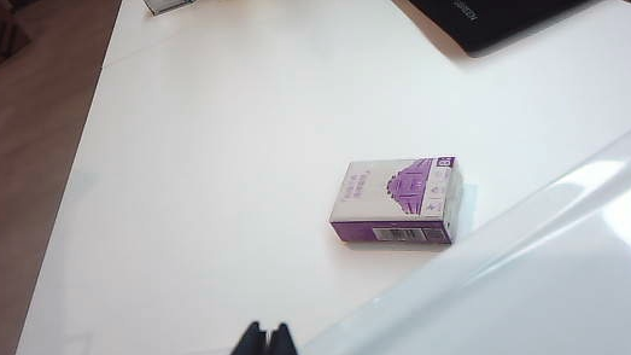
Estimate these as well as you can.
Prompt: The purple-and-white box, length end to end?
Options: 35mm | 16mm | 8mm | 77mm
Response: 77mm

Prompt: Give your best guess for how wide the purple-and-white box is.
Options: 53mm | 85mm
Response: 53mm

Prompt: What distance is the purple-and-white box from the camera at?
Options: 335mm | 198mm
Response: 335mm

